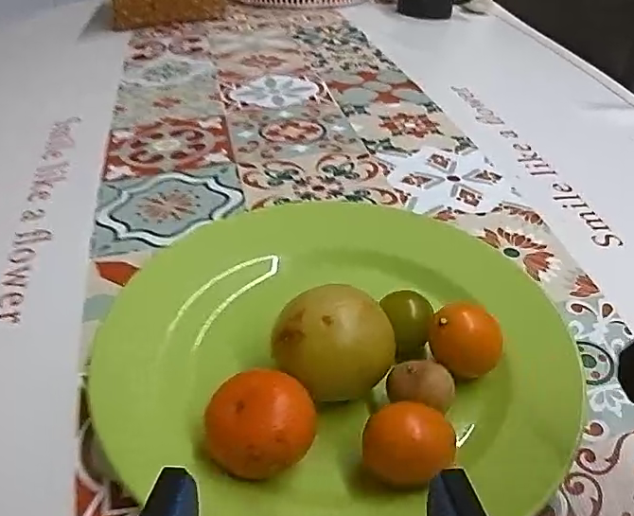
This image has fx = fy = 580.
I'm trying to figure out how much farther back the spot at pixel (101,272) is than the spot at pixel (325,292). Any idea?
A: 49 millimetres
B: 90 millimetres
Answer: B
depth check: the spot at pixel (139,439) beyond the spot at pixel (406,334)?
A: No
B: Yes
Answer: A
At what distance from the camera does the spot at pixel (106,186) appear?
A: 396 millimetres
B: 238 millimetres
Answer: A
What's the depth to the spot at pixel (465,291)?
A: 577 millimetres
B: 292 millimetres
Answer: B
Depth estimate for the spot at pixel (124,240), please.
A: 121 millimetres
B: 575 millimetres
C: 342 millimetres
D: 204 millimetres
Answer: C
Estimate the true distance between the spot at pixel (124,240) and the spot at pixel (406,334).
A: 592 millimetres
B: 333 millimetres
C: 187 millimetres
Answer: C
